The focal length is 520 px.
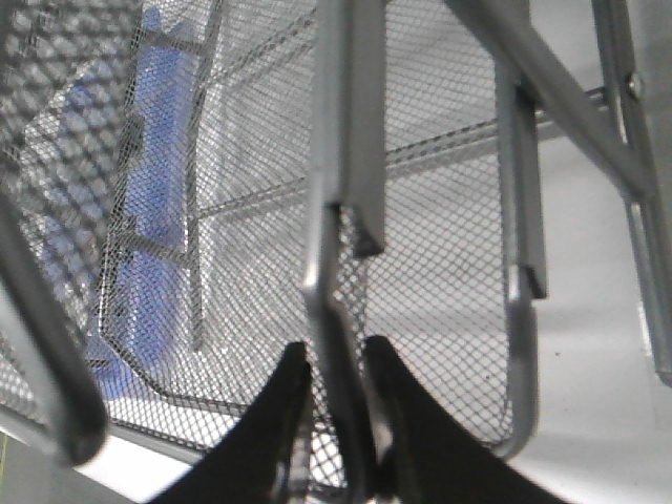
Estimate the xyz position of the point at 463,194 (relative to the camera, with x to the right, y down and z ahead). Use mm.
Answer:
(54, -19, 214)

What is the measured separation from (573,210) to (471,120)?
0.054 metres

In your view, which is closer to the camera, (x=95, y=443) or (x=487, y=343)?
(x=95, y=443)

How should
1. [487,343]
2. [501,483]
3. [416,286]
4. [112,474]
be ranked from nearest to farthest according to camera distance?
[501,483], [487,343], [416,286], [112,474]

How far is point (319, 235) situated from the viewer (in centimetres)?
8.4

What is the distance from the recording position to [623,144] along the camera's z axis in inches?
5.99

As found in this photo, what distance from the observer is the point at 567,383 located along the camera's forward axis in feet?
0.595

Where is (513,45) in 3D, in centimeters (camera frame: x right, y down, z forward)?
(3.9, -4.2, 11.3)

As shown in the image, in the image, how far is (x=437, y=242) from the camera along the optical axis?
0.221m

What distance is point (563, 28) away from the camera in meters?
0.196

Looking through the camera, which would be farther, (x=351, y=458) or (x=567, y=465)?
(x=567, y=465)

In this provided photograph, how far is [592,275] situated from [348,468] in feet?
0.406

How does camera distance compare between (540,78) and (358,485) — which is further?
(540,78)

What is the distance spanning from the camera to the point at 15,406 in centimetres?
13.1

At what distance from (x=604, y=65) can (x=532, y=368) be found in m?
0.103

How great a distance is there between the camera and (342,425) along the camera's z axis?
9.4 cm

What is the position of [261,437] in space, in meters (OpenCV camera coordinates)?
(-0.010, 0.029, 0.076)

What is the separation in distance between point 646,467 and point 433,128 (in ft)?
0.480

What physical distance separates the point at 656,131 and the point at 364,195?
0.139 metres

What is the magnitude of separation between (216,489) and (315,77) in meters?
0.065

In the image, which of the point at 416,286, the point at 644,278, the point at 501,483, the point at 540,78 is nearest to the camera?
the point at 501,483

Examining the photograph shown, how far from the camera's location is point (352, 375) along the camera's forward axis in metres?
0.091

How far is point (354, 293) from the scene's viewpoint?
23.9 cm
